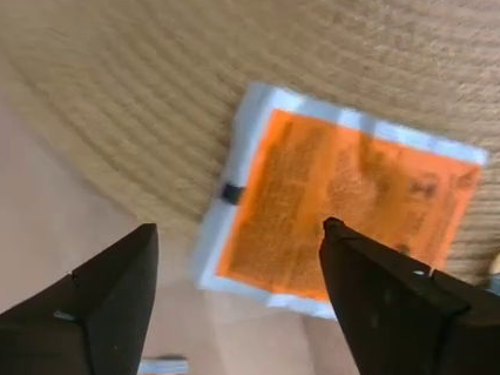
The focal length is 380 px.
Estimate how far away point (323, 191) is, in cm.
11.5
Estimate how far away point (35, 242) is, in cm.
12.8
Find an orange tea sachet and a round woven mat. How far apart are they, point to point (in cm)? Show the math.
Orange tea sachet: pixel (336, 211), depth ≈ 11.6 cm
Round woven mat: pixel (224, 64), depth ≈ 11.4 cm
Offset in the image plane ≈ 5.5 cm
Depth offset = 11.6 - 11.4 = 0.2 cm
Distance = √(offset in the image plane² + depth offset²) = √(5.5² + 0.2²) = 5.5 cm
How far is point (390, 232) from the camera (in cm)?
11.7
